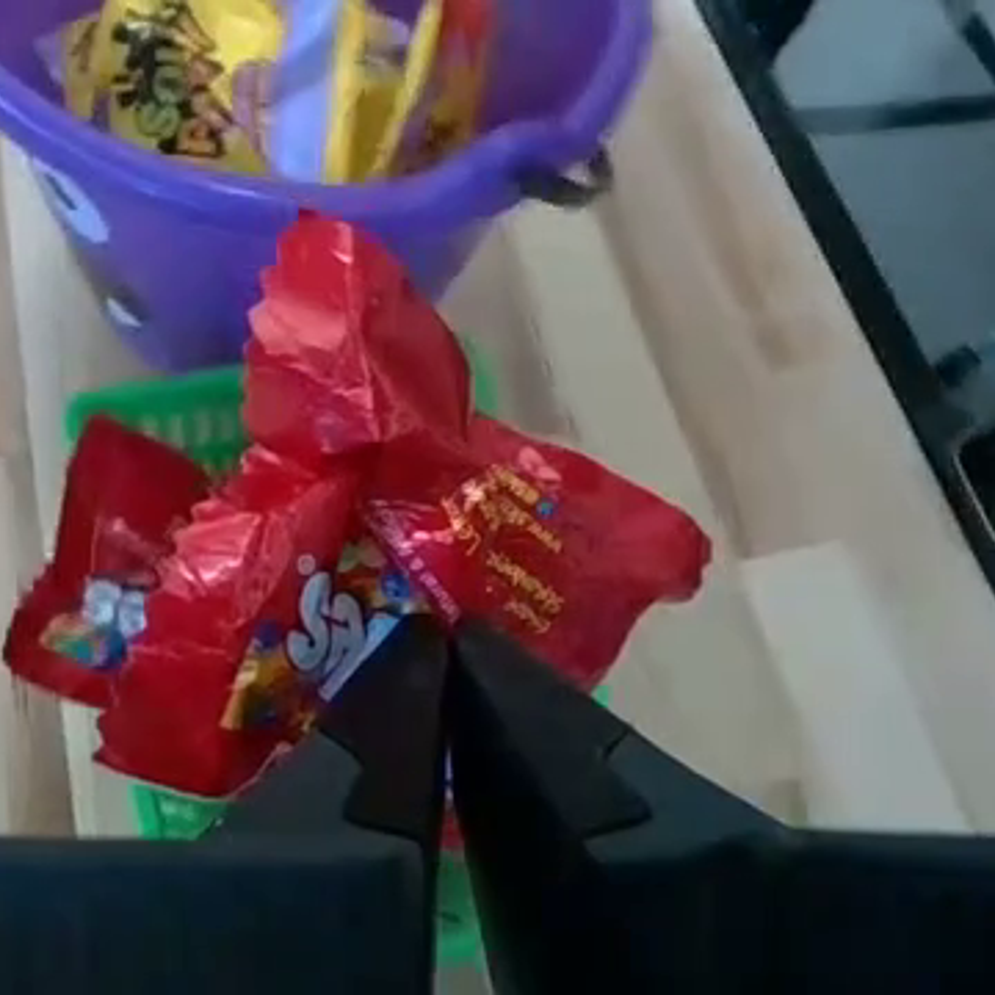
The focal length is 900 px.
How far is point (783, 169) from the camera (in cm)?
38.1
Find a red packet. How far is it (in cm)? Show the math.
Position in the image: (134, 485)
Endpoints: (45, 685), (153, 440)
Span in the image = √((153 - 45)² + (685 - 440)²) = 268 px
Physical span ≈ 6.4 cm
Distance = focal length · physical span / span in the image = 900 · 6.4 / 268 = 21.5 cm
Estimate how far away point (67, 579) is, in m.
0.20
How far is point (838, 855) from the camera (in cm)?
3.5
